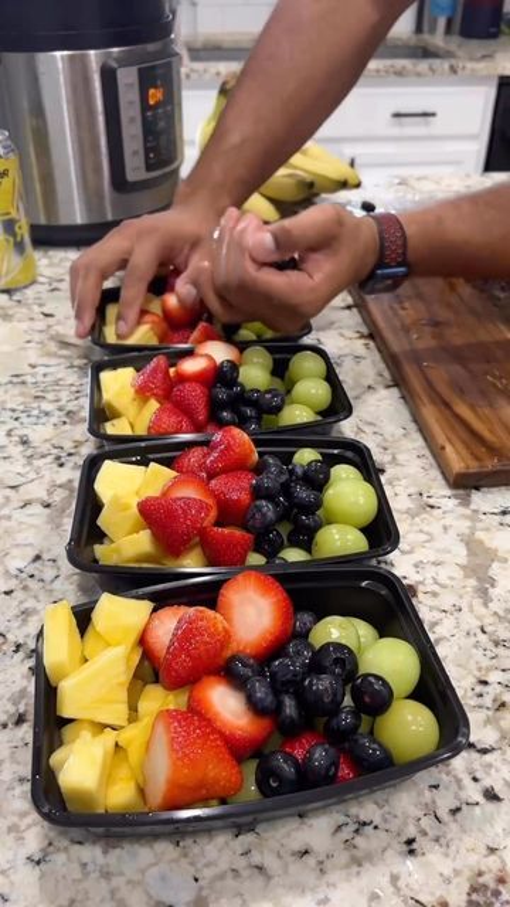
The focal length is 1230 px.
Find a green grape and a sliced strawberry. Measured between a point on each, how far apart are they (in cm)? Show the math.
Green grape: pixel (407, 730), depth ≈ 58.8 cm
Sliced strawberry: pixel (187, 763), depth ≈ 55.9 cm
Difference in the image plane ≈ 10.4 cm
Depth difference = 58.8 - 55.9 = 2.9 cm
Distance = √(difference in the image plane² + depth difference²) = √(10.4² + 2.9²) = 10.8 cm
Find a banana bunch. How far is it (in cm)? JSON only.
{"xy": [291, 175], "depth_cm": 128.3}
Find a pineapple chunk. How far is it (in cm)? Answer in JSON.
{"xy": [61, 642], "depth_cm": 61.5}
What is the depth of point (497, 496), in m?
0.82
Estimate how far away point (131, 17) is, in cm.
107.8
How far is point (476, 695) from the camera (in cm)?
65.4
